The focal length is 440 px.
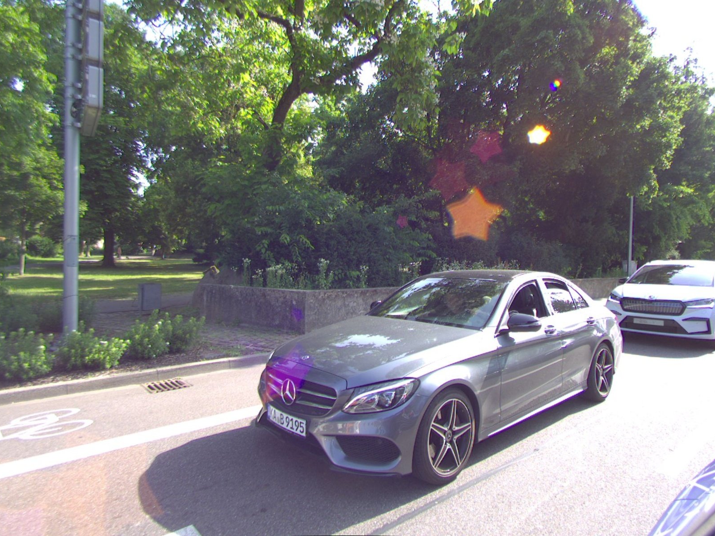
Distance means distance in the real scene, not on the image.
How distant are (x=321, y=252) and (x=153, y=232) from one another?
1193 inches

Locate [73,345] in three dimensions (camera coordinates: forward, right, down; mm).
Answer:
(5512, -3589, 935)

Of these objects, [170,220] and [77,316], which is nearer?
[77,316]

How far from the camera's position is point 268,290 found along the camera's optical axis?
8632mm

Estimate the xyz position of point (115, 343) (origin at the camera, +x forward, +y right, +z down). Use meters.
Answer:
(6.41, -3.54, 1.06)

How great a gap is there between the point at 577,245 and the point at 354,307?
48.9 ft

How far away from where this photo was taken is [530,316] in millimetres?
4552

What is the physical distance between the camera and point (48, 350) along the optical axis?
20.6 feet

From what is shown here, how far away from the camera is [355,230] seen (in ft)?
35.0

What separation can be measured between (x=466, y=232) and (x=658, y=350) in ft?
24.0

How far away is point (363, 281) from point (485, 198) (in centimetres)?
611

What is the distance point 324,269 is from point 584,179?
1570 cm

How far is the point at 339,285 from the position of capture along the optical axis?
34.0ft

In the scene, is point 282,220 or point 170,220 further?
point 170,220

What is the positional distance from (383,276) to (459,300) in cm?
643

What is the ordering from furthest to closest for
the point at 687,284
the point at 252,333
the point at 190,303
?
1. the point at 190,303
2. the point at 687,284
3. the point at 252,333

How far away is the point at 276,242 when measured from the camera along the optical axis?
10025mm

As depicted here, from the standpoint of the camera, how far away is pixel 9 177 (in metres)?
21.1

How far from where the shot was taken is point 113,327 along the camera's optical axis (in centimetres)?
825

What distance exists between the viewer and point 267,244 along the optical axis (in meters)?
9.69

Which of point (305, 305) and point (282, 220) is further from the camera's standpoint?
point (282, 220)

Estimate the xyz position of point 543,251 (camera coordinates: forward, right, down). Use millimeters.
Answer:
(16992, 7046, -617)

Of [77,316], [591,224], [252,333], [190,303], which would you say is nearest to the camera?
[77,316]
